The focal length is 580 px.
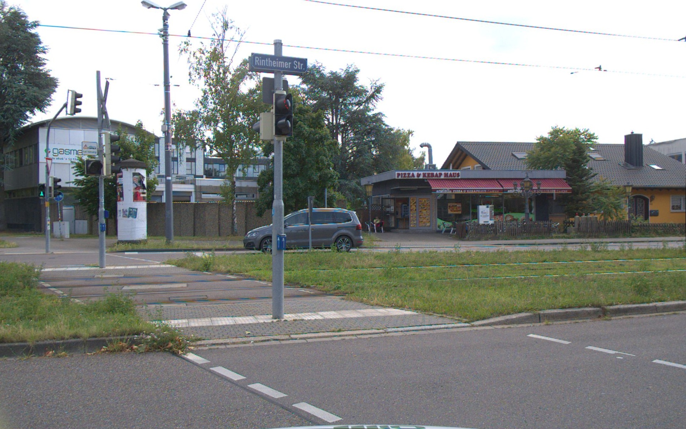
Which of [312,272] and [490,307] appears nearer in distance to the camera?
[490,307]

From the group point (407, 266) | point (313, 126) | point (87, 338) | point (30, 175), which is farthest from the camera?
point (30, 175)

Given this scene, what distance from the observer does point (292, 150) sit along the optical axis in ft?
108

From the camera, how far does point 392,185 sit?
3985 cm

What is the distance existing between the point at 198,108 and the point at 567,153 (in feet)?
85.8

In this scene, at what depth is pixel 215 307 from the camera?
29.7ft

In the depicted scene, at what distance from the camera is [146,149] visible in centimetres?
4070

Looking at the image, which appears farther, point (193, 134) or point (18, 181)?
point (18, 181)

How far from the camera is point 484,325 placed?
749 centimetres

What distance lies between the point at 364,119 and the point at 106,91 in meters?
47.7

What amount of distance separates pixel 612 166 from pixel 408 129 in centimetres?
3343

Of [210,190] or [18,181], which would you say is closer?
[18,181]

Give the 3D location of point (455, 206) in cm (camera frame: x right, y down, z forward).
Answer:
(716, -26, 3869)

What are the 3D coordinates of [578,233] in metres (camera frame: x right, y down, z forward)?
(13.93, 1.29, 34.94)

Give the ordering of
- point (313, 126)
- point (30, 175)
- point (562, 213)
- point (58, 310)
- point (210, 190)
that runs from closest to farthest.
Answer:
point (58, 310) < point (313, 126) < point (562, 213) < point (30, 175) < point (210, 190)

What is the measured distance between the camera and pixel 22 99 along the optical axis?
45.6 metres

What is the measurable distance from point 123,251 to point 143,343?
65.5 ft

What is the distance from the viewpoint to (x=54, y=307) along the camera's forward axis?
823cm

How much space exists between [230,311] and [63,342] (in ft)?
9.23

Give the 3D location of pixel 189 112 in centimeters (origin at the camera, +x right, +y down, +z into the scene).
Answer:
(-949, -558, 3443)

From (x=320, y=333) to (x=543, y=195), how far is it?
35498 millimetres

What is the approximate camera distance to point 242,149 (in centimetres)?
3424

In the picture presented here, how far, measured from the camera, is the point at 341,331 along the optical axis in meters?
7.15
